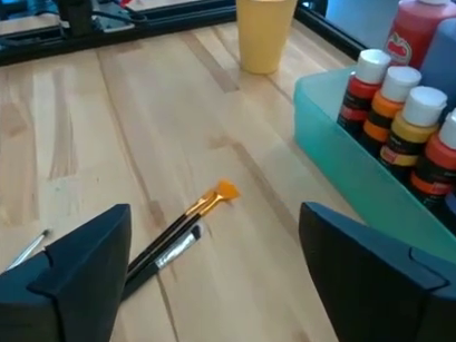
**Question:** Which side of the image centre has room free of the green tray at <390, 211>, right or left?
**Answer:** left

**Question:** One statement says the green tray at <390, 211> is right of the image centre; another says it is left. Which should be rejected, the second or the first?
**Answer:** the second

